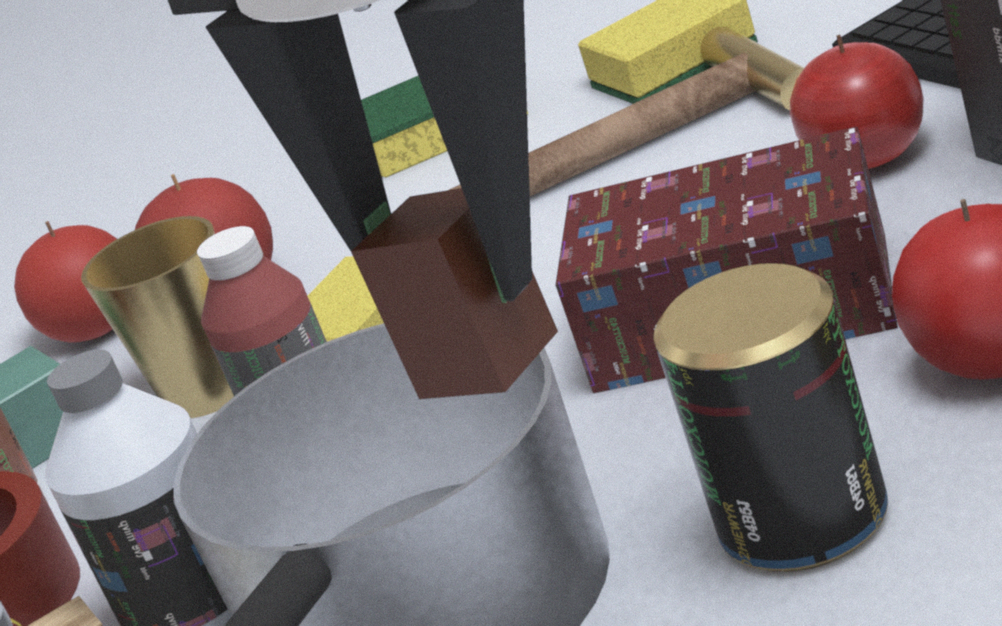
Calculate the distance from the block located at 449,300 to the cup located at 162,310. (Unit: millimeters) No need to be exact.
529 mm.
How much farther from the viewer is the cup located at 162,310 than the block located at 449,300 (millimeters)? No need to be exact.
503 mm.
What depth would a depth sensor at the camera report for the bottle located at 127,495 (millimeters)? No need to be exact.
874 mm.
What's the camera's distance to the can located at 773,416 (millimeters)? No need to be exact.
792 mm.
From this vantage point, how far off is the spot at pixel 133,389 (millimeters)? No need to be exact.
896 mm.
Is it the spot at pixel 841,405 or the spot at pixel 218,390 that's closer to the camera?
The spot at pixel 841,405.
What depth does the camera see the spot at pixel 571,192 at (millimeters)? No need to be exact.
1211 mm.
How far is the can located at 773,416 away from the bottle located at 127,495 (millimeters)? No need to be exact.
284 mm.
